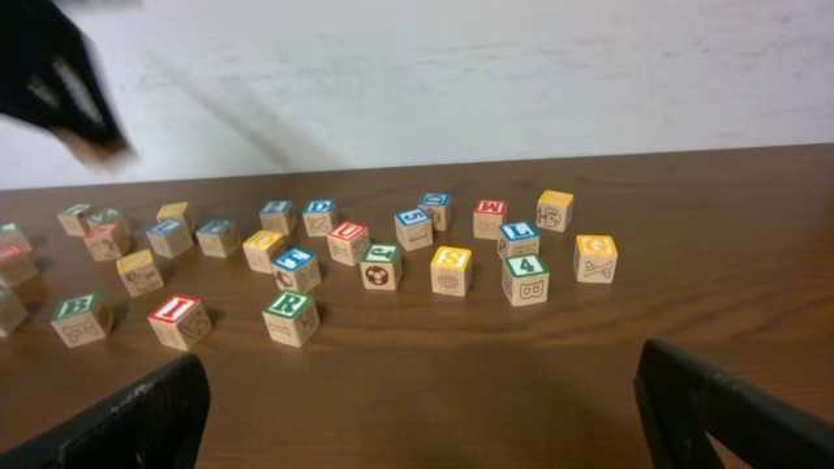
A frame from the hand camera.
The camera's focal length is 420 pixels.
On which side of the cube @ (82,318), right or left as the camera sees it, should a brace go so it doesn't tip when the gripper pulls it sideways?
right

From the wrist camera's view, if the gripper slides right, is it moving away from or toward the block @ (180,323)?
away from

